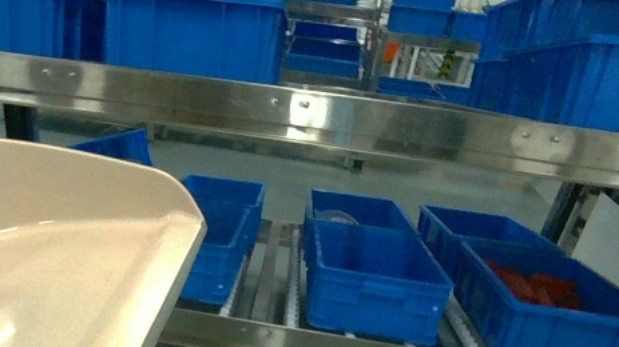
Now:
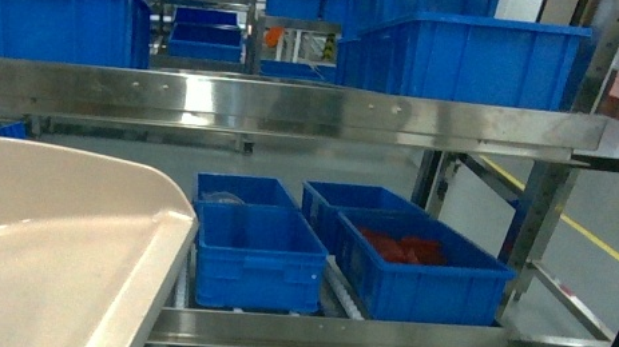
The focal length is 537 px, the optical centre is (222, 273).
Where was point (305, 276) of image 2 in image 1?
[426, 308]
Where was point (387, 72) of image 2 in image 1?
[541, 98]
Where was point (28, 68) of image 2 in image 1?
[173, 81]
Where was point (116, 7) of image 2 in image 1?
[265, 23]
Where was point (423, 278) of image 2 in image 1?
[560, 322]
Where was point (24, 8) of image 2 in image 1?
[175, 23]
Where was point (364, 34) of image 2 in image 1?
[514, 55]
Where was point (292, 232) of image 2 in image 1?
[409, 259]
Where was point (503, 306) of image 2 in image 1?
out of view
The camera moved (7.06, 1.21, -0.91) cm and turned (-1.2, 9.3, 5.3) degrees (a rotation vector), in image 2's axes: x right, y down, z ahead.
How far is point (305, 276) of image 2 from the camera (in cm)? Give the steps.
In image 1: (426, 308)
Lens distortion: small
Without the rotation = (426, 308) rotated by (1.2, -9.3, -5.3) degrees = (333, 281)
Shift in x = 333 - 305 = 28 px
Pixels from centre = 333 - 222 = 111 px
Depth = (focal length × move right - pixels from centre × move ahead) / shift = (537 × 7.06 - 111 × (-0.91)) / 28 = (3791.22 - (-101.01)) / 28 = 3892.23 / 28 = 139.0 cm
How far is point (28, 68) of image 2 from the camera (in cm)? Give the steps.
In image 1: (173, 81)
Lens distortion: small
Without the rotation = (173, 81) rotated by (1.2, -9.3, -5.3) degrees = (63, 72)
Shift in x = 63 - 28 = 35 px
Pixels from centre = 63 - 222 = -159 px
Depth = (focal length × move right - pixels from centre × move ahead) / shift = (537 × 7.06 - (-159) × (-0.91)) / 35 = (3791.22 - 144.69) / 35 = 3646.53 / 35 = 104.2 cm
